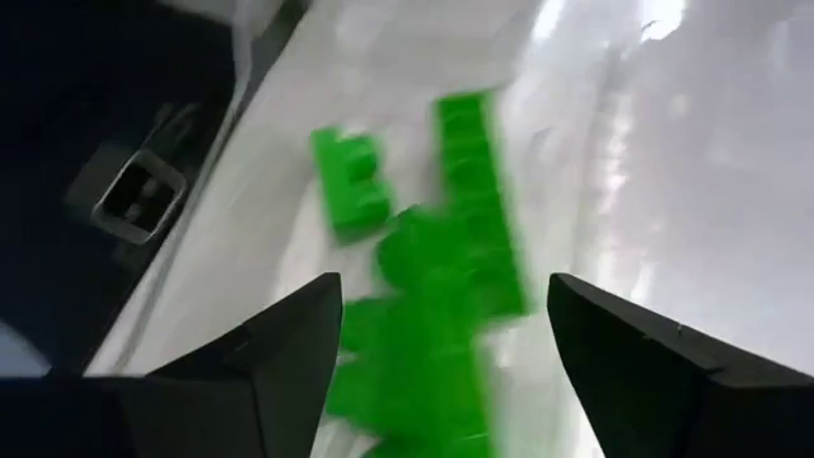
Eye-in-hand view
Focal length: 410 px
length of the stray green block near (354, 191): 2.2 inches
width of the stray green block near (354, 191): 1.2 inches
